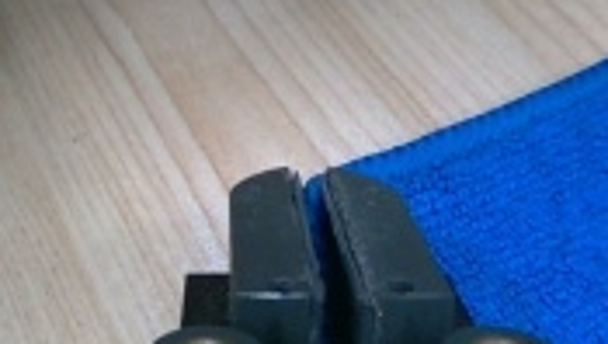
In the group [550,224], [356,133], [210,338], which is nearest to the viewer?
[210,338]

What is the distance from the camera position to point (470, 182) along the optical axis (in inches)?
4.94

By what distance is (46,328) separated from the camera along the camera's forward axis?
12.5 cm

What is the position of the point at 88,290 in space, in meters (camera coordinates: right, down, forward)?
(-0.038, 0.021, 0.129)

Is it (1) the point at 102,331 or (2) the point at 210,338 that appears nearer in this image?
(2) the point at 210,338

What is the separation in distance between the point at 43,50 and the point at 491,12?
0.094m

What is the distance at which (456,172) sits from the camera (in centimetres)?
12.7

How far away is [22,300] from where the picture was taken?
12.8 cm

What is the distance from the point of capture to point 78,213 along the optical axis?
136 millimetres

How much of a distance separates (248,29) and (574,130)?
0.220 feet

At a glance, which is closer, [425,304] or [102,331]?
[425,304]

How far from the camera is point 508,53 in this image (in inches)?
6.08

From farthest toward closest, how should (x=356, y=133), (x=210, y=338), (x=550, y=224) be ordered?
(x=356, y=133)
(x=550, y=224)
(x=210, y=338)

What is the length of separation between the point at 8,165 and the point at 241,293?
0.275 ft

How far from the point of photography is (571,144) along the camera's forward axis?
0.133 meters

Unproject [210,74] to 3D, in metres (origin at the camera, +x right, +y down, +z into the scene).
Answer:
(-0.019, -0.020, 0.153)

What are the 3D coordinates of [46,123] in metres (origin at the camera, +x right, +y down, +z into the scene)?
(-0.051, -0.010, 0.147)

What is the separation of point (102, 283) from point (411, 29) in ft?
0.263

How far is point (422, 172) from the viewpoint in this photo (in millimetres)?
129

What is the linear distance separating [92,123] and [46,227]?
2.4 cm

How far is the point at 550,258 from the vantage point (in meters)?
0.114

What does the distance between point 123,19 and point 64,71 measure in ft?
0.058

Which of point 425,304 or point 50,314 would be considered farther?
point 50,314
